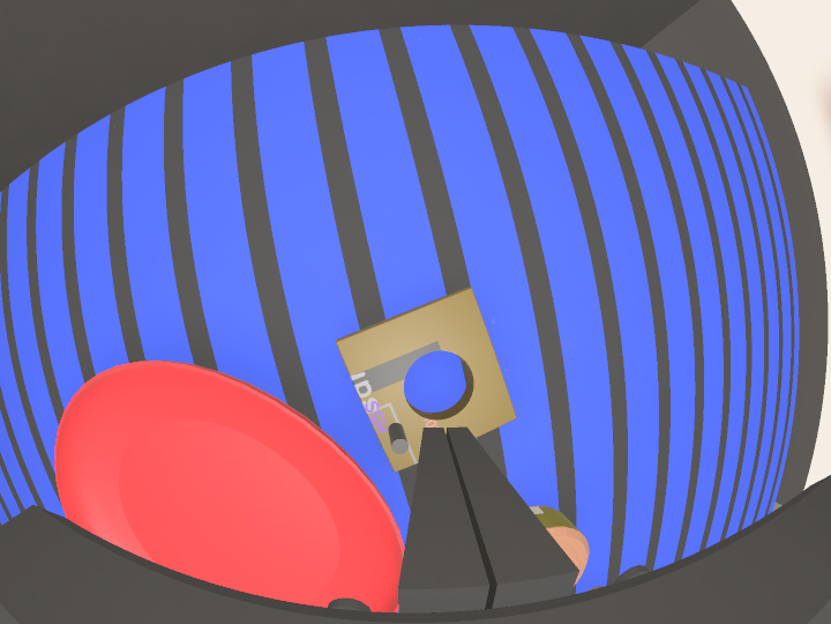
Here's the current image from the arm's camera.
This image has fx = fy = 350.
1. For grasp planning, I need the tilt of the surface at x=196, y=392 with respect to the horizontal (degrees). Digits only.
26
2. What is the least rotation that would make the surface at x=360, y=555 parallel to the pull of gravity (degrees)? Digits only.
67
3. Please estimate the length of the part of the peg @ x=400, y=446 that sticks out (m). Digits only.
0.021
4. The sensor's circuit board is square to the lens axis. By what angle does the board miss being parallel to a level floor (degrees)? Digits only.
9
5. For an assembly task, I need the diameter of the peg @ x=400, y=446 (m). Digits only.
0.008
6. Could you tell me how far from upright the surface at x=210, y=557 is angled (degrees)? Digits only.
90
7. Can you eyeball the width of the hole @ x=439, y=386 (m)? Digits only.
0.036
